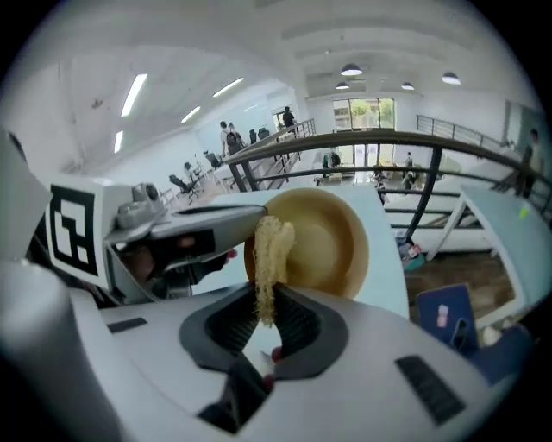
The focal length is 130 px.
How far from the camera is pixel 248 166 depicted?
101.9 centimetres

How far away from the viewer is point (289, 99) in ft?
11.63

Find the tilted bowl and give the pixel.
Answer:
[327,243]

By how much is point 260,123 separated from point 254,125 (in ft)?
0.79

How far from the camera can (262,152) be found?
2.850 feet

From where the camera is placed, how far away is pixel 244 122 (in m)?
4.24

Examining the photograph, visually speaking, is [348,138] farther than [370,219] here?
Yes

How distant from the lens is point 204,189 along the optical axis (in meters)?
4.48

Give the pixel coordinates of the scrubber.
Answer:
(269,253)

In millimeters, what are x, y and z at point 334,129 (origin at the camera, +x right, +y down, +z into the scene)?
(3175, -4398, 5177)

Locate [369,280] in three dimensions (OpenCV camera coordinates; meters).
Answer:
(0.285, 0.171, 0.294)

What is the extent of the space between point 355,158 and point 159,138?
345.12 inches

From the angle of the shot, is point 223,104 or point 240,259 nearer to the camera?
point 240,259

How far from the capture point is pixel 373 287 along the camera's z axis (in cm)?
27.5

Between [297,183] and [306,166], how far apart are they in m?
0.71

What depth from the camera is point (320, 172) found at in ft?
2.77

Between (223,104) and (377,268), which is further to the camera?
(223,104)

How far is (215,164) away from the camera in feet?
16.50
